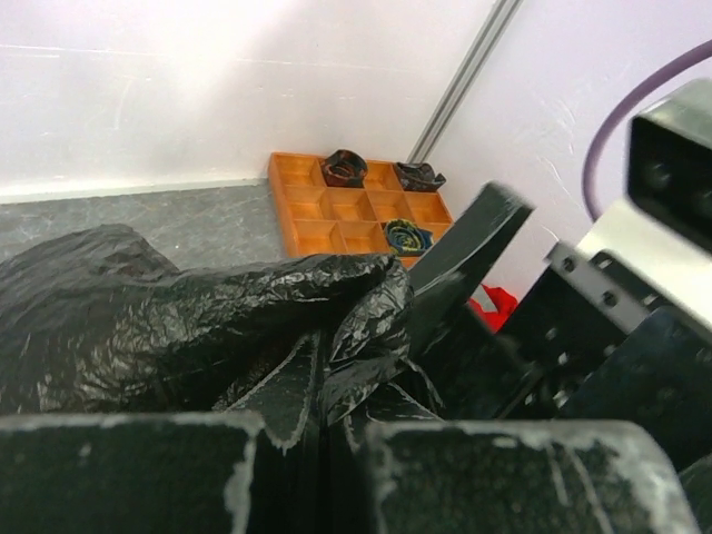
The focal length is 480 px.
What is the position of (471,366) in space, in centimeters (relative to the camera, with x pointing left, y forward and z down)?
(-4.7, 20.0, 4.1)

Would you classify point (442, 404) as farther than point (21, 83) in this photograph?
No

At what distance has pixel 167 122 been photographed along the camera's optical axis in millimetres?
748

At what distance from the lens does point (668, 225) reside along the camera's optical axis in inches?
6.44

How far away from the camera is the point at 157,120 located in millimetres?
735

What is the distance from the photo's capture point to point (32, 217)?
2.279 ft

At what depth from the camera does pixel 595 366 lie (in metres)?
0.173

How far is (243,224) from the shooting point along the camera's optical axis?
832 mm

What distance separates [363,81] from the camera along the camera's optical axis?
0.864m

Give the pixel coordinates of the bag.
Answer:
[132,323]

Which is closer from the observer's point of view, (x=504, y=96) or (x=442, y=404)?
(x=442, y=404)

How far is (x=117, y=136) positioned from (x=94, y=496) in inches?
31.82

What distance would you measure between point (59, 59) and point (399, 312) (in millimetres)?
684

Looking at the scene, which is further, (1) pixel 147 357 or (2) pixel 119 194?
(2) pixel 119 194

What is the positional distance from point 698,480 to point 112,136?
2.610 feet

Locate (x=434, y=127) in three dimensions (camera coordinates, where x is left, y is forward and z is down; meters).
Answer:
(-0.165, 1.035, -0.298)

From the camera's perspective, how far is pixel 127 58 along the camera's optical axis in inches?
25.22

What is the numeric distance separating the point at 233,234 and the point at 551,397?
27.46 inches
